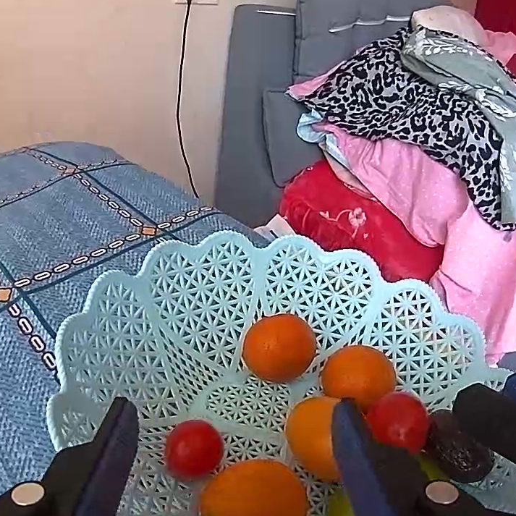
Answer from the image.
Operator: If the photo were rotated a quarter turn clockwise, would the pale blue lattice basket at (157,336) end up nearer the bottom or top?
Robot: top
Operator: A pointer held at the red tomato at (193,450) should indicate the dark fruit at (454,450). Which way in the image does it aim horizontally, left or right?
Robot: right
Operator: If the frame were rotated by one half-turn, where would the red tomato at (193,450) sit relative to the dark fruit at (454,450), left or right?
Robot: right
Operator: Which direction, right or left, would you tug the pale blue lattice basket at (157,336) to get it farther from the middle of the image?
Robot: left
